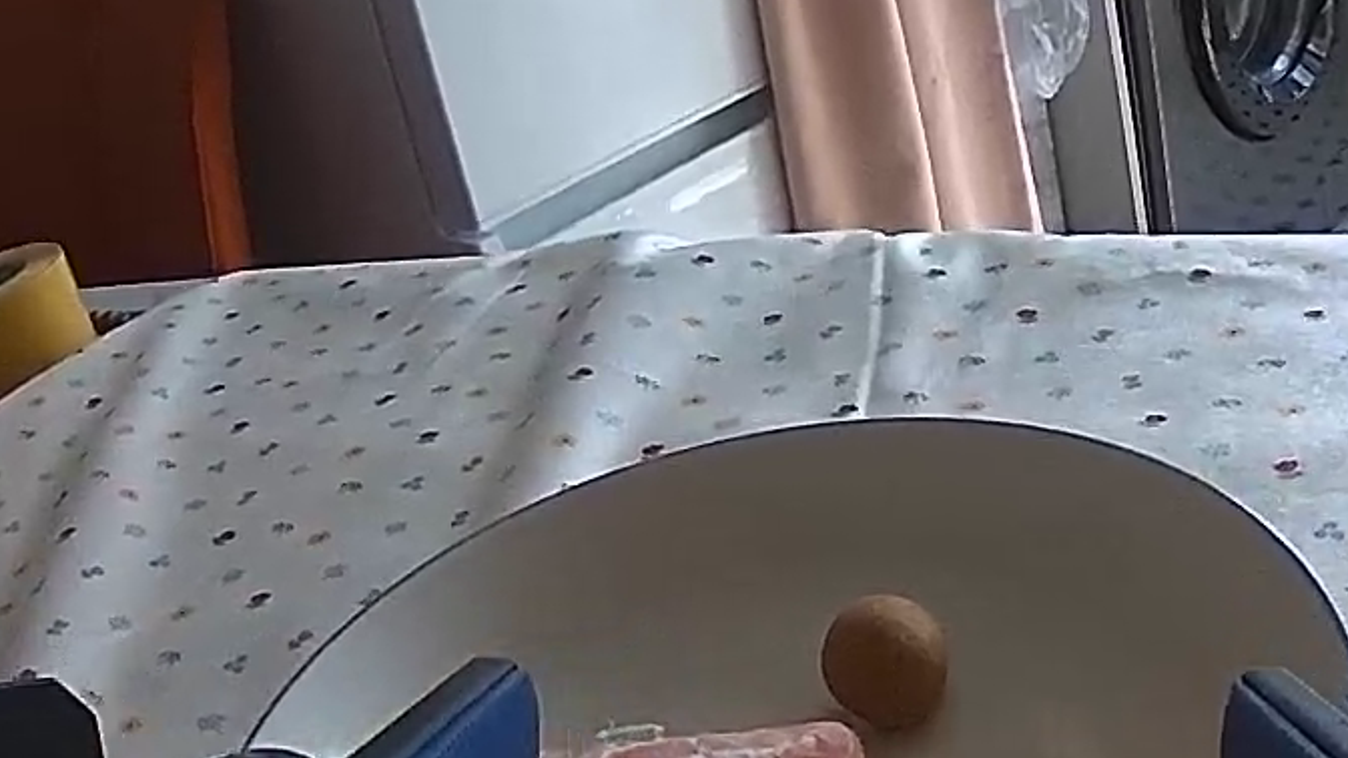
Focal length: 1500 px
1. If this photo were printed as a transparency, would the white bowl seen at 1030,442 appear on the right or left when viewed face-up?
right
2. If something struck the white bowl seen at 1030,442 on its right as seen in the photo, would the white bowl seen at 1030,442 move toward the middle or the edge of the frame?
the middle
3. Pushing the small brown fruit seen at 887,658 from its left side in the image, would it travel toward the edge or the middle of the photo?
the edge
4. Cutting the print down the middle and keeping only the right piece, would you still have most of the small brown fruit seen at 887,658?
yes
